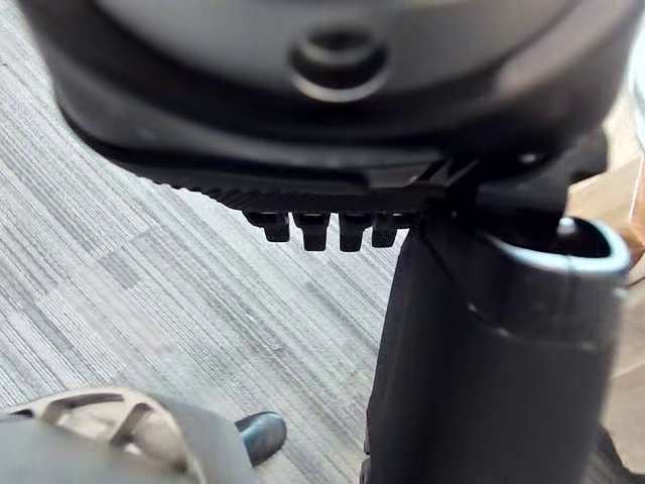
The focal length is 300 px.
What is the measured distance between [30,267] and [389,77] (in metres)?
0.729

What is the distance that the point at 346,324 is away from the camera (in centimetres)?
62.5

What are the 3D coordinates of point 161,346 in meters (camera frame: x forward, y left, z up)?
(0.534, 0.309, -0.156)

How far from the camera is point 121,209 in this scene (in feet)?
1.906

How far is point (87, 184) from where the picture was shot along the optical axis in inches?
22.83

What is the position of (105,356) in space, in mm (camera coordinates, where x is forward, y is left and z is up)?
(512, 393, -167)

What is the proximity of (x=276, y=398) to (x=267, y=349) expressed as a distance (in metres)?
0.089

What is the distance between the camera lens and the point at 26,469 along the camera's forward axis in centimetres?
12.9

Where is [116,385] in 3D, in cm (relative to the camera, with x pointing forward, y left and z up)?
(50.5, 36.9, -21.4)

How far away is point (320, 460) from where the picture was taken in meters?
0.544

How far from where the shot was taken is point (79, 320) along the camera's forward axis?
0.519 meters

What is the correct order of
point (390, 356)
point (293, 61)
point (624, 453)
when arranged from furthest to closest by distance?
point (624, 453)
point (390, 356)
point (293, 61)

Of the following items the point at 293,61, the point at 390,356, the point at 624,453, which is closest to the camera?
the point at 293,61

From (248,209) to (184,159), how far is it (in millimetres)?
30

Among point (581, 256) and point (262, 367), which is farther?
point (262, 367)

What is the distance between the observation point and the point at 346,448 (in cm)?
56.1

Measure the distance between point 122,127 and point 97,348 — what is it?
0.627 m

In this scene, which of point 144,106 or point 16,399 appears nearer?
point 144,106

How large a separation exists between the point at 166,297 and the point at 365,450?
46.3 centimetres

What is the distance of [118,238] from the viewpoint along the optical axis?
0.565 m

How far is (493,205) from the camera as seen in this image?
4.5 cm

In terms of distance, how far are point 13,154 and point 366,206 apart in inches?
32.43

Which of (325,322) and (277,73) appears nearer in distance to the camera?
(277,73)
